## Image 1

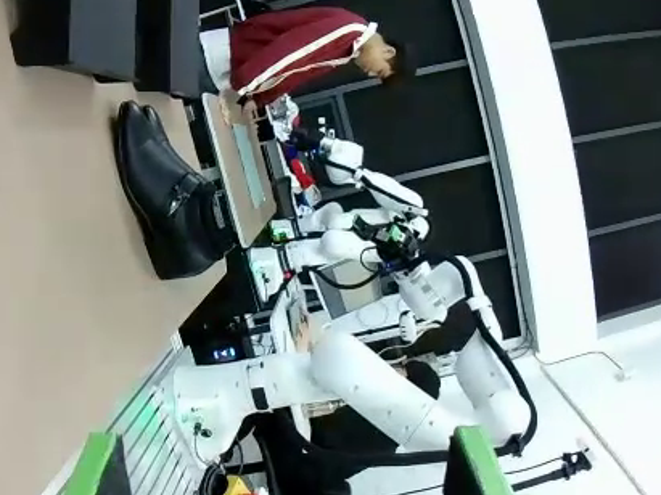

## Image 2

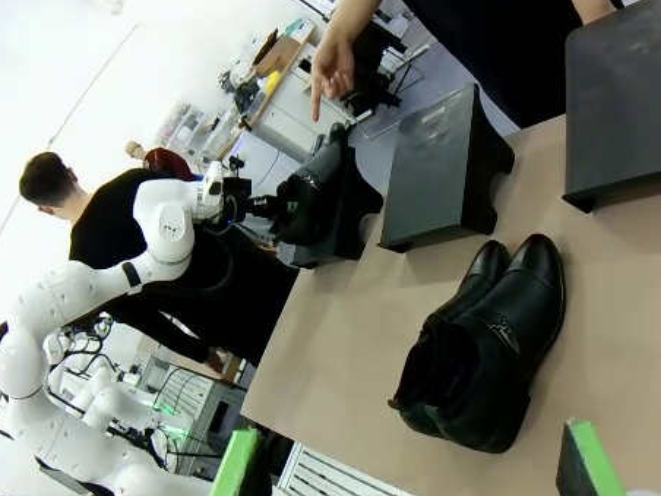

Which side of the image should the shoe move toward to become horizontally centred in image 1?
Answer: right
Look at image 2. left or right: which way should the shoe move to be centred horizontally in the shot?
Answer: left
